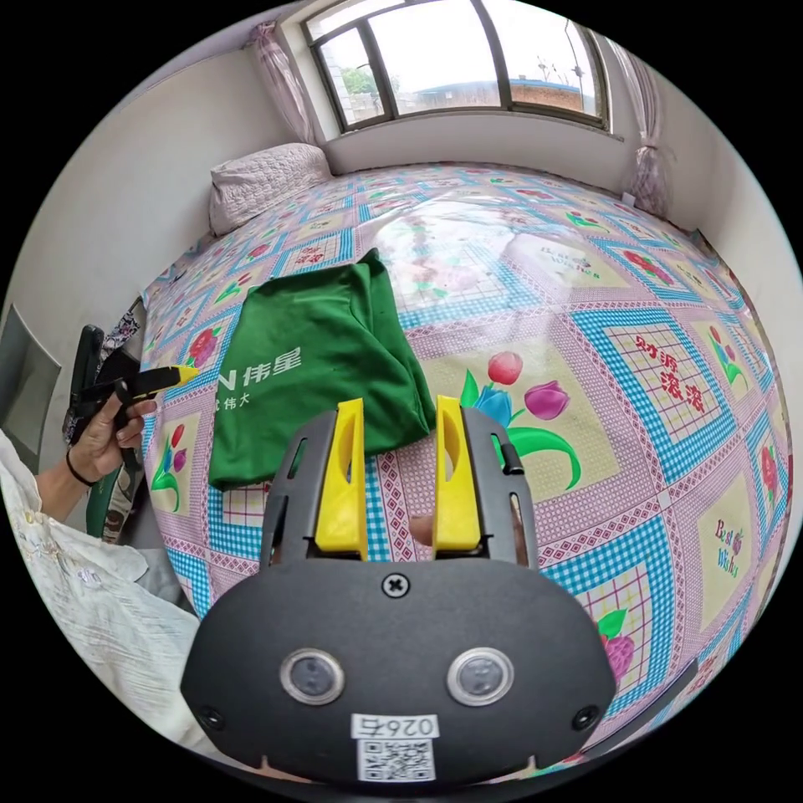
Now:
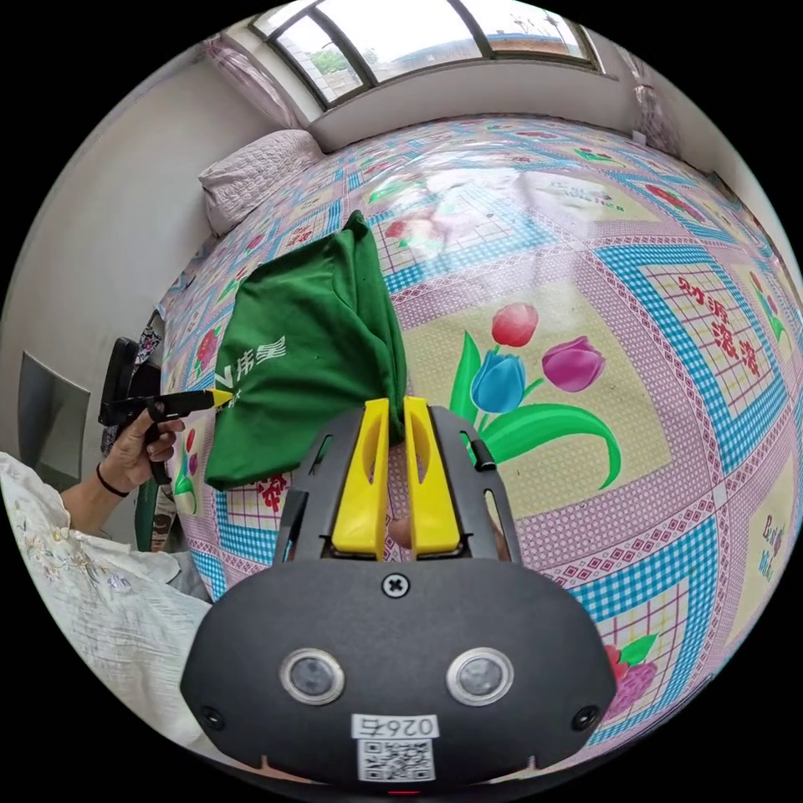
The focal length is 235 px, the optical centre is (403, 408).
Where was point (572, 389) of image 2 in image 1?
[545, 418]
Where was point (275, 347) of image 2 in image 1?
[290, 357]
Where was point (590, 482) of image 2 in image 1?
[559, 484]
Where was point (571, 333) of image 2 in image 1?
[546, 377]
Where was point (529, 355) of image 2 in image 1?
[515, 391]
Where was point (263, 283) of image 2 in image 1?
[277, 296]
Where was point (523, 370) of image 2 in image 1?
[510, 402]
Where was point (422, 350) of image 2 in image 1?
[432, 380]
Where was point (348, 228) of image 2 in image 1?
[365, 262]
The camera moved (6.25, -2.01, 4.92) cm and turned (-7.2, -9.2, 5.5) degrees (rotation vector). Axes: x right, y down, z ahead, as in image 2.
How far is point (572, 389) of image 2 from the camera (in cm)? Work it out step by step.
Match in image 1: (545, 418)
Lens distortion: too large to triangulate
Estimated depth ≈ 17.8 cm
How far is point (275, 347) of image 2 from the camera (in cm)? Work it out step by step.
Match in image 1: (290, 357)
Lens distortion: too large to triangulate
Estimated depth ≈ 32.1 cm
